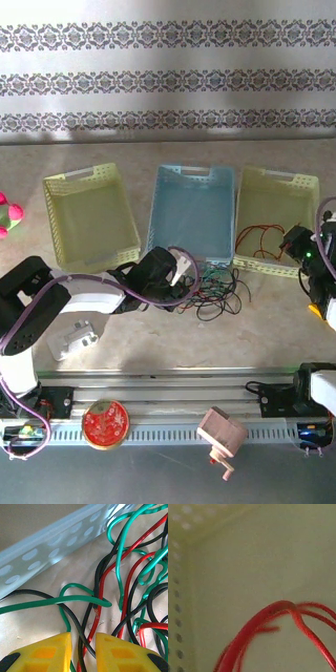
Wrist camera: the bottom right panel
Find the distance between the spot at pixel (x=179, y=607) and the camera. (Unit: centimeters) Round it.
About 30 centimeters.
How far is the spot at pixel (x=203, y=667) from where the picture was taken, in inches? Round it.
Estimated at 11 inches.
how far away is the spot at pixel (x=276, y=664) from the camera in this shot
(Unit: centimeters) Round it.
25 centimeters or so.
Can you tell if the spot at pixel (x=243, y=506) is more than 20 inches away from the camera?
No.
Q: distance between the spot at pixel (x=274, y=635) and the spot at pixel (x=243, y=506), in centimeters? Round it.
That's roughly 13 centimeters.
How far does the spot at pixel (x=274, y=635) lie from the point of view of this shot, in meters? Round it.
The camera is 0.26 meters from the spot at pixel (x=274, y=635).
